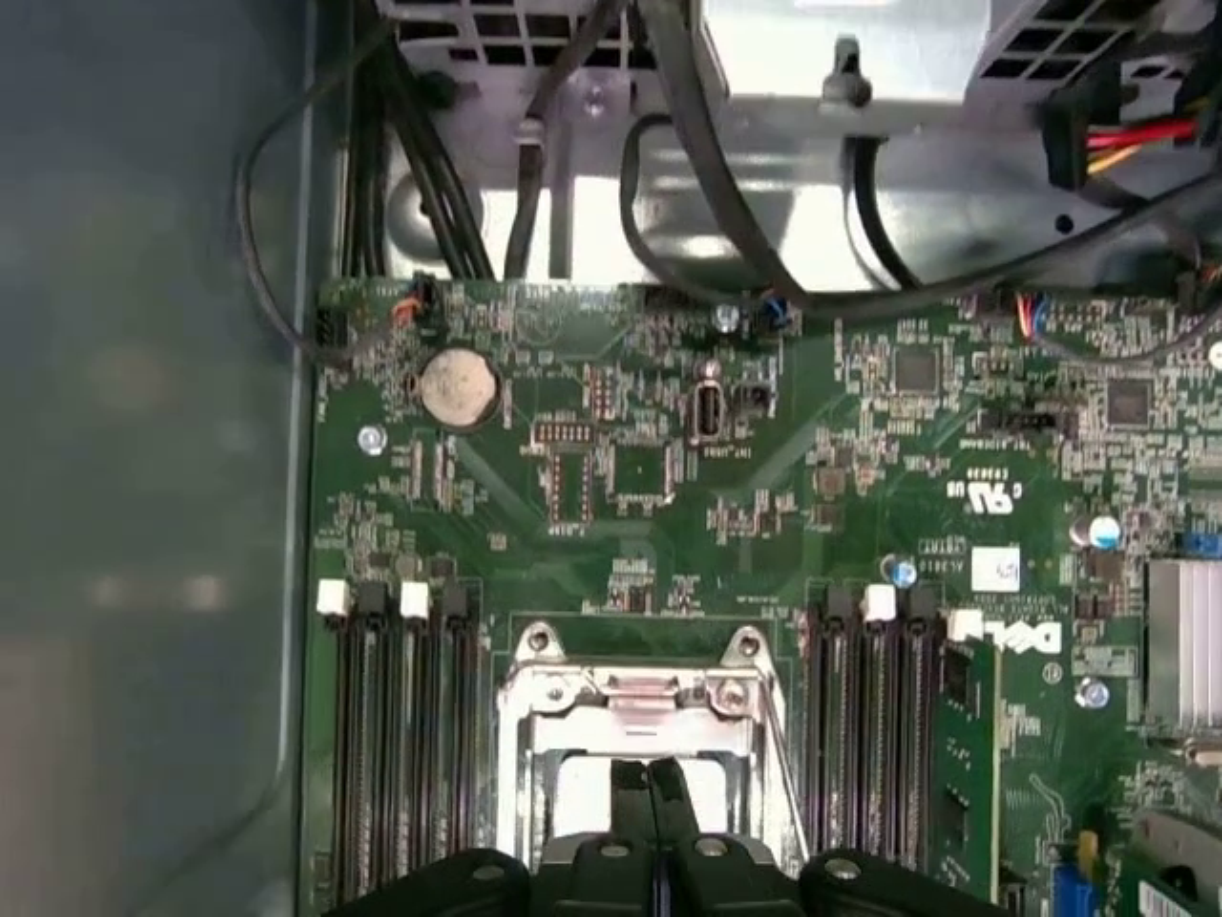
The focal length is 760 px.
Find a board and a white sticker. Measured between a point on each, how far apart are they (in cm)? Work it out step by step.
Board: at (566, 476), depth ≈ 20.3 cm
White sticker: at (995, 564), depth ≈ 20.2 cm
Offset across the image ≈ 11.8 cm
Depth offset = 20.3 - 20.2 = 0.1 cm
Distance = sqrt(offset across the image^2 + depth offset^2) = sqrt(11.8^2 + 0.1^2) = 11.8 cm
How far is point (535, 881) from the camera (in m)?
0.101
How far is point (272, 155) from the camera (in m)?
0.179
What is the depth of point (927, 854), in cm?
19.6
